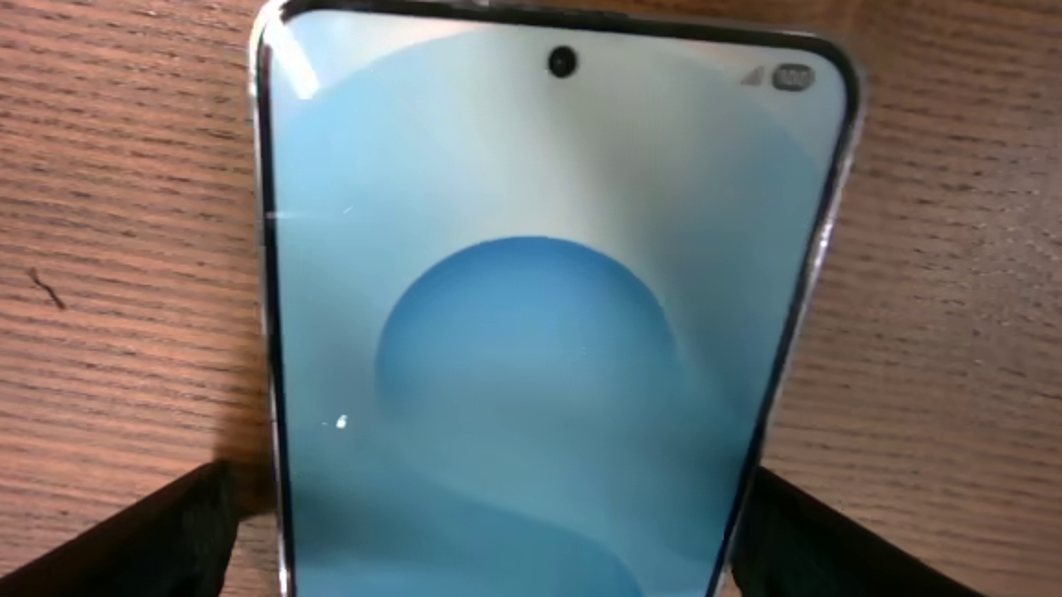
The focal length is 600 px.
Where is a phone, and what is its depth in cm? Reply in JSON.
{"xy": [552, 173], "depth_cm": 7.3}
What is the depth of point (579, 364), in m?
0.08
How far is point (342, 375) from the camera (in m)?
0.08
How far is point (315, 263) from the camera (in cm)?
7.7
